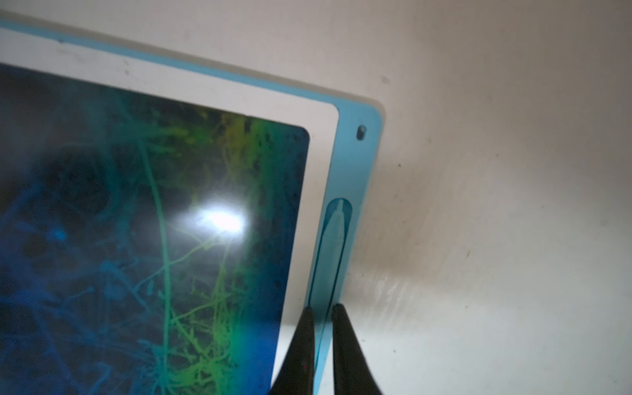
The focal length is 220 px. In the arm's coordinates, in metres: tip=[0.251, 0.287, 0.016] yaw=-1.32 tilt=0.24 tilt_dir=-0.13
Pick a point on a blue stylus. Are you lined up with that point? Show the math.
Blue stylus: at (333, 246)
Where the gripper would land: (317, 304)
Gap right in the picture ≈ 0.007 m
Gap up in the picture ≈ 0.028 m
Picture right, in the arm's axes = (cos(yaw), sin(yaw)) = (cos(-1.32), sin(-1.32)) = (0.248, -0.969)
Picture up, in the arm's axes = (-sin(yaw), cos(yaw)) = (0.969, 0.248)
Move = gap right × picture right + gap up × picture up = 0.007 × (0.248, -0.969) + 0.028 × (0.969, 0.248) = (0.029, 0.000) m
New position = tip + move = (0.251, 0.287) + (0.029, 0.000) = (0.280, 0.287) m
Length of the move = √(0.029² + 0.000²) = 0.029 m
Lined up (within 0.02 m)? 0.029 ≥ 0.02, so no
